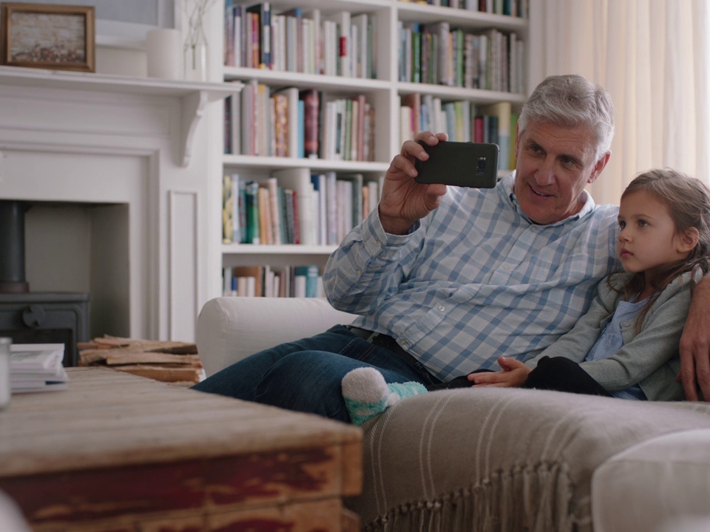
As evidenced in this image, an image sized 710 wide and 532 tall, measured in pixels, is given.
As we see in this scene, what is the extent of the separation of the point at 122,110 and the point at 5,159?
40 cm

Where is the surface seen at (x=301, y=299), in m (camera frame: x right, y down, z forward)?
(-0.12, 0.07, 1.98)

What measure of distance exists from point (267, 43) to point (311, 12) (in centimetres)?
26

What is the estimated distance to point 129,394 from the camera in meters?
1.13

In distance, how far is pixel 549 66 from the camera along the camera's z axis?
3514 millimetres

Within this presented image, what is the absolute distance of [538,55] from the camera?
3.60m

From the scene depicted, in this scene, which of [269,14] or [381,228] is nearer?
[381,228]

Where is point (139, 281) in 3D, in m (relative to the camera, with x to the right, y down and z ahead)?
(-0.73, 0.05, 3.06)

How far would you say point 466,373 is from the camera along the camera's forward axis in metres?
1.65

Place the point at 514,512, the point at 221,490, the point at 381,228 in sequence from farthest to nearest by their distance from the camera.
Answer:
the point at 381,228
the point at 514,512
the point at 221,490

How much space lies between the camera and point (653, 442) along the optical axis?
3.21 feet

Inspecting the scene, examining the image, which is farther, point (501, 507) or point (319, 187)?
point (319, 187)

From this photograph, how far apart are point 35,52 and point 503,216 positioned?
5.69 feet

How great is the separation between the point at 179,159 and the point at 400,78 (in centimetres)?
97

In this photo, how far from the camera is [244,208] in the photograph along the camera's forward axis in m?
3.28

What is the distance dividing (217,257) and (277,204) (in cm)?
31

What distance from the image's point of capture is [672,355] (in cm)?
148

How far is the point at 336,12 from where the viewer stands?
3478 mm

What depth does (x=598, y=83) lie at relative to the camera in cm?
320

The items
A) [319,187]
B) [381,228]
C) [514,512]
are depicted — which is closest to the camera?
[514,512]

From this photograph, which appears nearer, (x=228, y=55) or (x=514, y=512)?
(x=514, y=512)

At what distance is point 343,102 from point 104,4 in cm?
92

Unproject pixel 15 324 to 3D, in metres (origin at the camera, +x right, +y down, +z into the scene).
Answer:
(-1.04, 0.18, 2.79)
